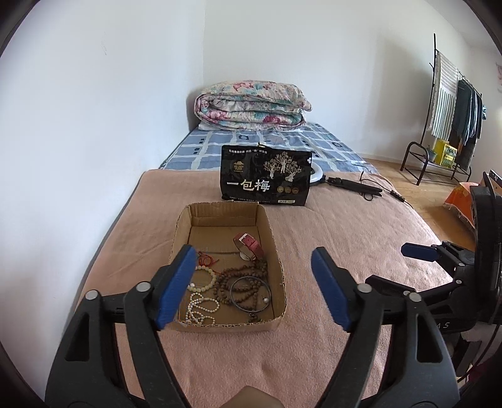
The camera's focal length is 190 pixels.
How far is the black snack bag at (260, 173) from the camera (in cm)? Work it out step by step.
Real size ~ 23.4 cm
Endpoints: (220, 171), (309, 177)
Size in pixels = sqrt((309 - 220)**2 + (177 - 171)**2) = 89 px
Distance from the camera = focal length * real size / size in pixels = 190 * 23.4 / 89 = 50.0 cm
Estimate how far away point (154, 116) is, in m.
0.651
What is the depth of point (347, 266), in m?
0.354
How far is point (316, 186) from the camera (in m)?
0.625
